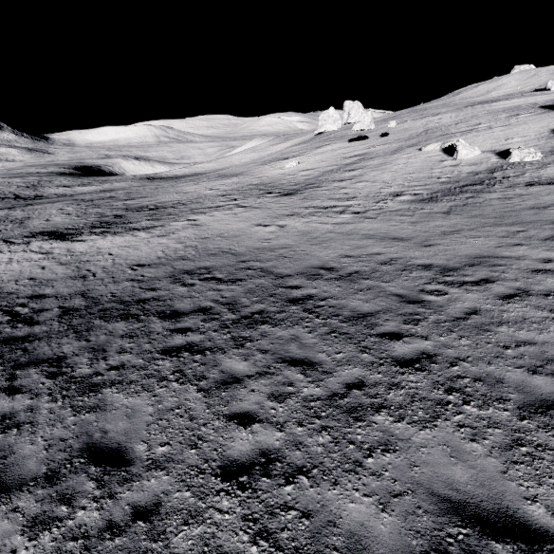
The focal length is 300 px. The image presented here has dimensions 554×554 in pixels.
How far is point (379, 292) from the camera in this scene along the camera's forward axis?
963 centimetres

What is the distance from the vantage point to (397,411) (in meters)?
5.41

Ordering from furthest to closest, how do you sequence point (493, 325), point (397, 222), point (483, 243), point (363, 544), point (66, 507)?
point (397, 222)
point (483, 243)
point (493, 325)
point (66, 507)
point (363, 544)

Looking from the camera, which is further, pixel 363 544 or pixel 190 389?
pixel 190 389

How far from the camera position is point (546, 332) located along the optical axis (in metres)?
6.89

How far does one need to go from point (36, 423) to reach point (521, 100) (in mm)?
62516

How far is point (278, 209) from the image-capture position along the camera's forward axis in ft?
78.1

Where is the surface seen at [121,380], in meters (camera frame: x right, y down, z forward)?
(-3.68, 2.47, 7.00)

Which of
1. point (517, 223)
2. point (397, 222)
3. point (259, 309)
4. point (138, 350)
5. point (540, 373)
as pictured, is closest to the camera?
point (540, 373)

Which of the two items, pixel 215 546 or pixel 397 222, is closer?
pixel 215 546

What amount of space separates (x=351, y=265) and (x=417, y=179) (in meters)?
15.4

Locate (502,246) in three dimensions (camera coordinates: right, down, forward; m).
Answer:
(8.21, -1.10, 11.37)

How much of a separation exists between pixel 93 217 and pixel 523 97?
64.4 metres

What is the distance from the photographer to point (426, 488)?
4.17m

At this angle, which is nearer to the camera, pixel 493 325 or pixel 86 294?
pixel 493 325

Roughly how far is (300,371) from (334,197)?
19.5 meters

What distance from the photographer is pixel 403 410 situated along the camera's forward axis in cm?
541

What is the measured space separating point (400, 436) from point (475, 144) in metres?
30.5

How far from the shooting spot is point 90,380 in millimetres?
7110

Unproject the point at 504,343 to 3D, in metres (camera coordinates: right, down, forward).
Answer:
(4.95, 1.47, 6.72)

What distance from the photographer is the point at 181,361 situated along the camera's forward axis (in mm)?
7486

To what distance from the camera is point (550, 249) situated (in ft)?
34.4

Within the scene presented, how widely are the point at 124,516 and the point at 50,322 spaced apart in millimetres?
8639
